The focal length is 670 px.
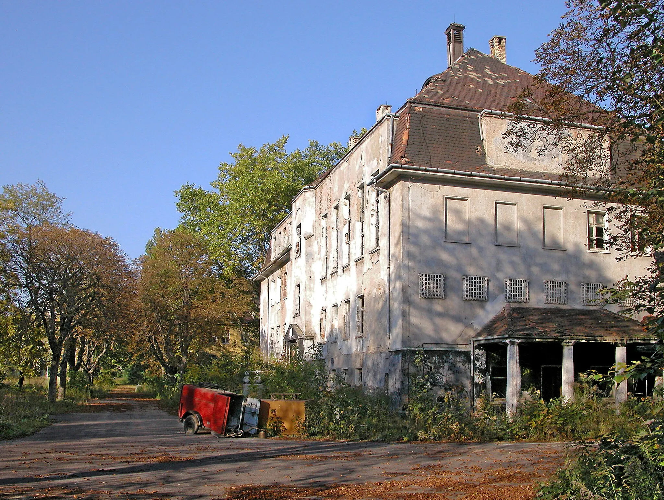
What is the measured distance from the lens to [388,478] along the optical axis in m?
10.7

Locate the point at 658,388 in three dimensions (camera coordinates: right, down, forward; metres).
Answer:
(3.66, 1.55, 7.50)

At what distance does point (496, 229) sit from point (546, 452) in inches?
357

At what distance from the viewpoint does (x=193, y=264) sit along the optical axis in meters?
44.8

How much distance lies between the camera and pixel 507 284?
2153 cm

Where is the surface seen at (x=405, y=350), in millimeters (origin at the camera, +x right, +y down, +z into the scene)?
(2189, 3005, 19969)

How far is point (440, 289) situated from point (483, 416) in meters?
4.31

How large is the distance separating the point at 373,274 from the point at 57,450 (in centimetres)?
1153

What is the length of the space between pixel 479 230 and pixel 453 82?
607cm

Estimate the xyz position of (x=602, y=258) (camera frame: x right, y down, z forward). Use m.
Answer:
(9.23, 0.30, 22.86)

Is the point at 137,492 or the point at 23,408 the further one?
the point at 23,408

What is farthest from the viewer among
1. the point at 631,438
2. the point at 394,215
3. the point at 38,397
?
the point at 38,397

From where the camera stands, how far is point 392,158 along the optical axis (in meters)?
21.3

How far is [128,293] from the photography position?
37.0m

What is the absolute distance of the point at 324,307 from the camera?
28000 millimetres

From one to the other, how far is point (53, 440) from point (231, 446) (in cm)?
520

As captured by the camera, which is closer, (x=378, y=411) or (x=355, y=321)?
(x=378, y=411)

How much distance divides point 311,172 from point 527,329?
32040mm

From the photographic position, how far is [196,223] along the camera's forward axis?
5278cm

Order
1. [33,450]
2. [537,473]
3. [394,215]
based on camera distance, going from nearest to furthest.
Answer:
1. [537,473]
2. [33,450]
3. [394,215]

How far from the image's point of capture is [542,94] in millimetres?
24406

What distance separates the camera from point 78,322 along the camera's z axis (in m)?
34.5

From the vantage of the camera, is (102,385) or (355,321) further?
(102,385)
